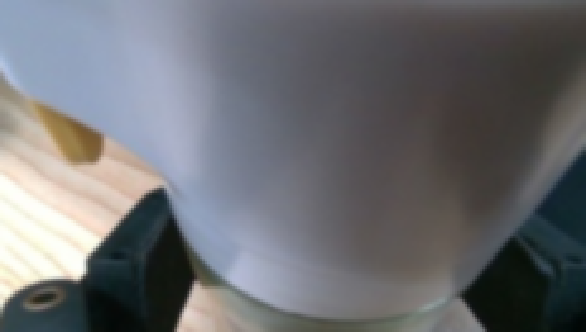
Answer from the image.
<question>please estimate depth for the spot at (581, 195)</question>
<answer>14.3 cm.</answer>
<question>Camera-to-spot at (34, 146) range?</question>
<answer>15.6 cm.</answer>
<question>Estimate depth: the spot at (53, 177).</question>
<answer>14.7 cm.</answer>
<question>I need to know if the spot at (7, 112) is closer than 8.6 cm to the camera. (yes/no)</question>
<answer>No.</answer>
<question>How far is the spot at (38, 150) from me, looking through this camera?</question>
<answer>15.5 cm.</answer>
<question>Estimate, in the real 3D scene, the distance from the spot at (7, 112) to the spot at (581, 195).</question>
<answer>21.3 cm.</answer>
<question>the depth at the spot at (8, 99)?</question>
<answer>17.2 cm.</answer>
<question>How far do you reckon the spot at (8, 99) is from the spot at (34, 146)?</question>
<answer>3.3 cm.</answer>
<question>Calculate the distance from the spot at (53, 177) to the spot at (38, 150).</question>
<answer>1.6 cm.</answer>
